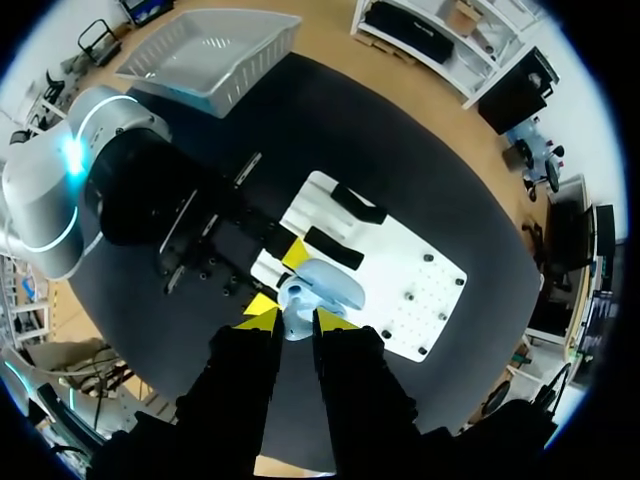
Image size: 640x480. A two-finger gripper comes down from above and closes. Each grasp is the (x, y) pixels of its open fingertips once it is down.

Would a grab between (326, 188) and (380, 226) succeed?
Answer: Yes

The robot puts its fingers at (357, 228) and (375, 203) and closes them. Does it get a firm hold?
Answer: Yes

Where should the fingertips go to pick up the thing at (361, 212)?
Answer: [[345, 222], [362, 194]]

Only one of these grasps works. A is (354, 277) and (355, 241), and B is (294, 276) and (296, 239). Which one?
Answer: A

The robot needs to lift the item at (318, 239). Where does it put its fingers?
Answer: [[321, 263], [339, 233]]

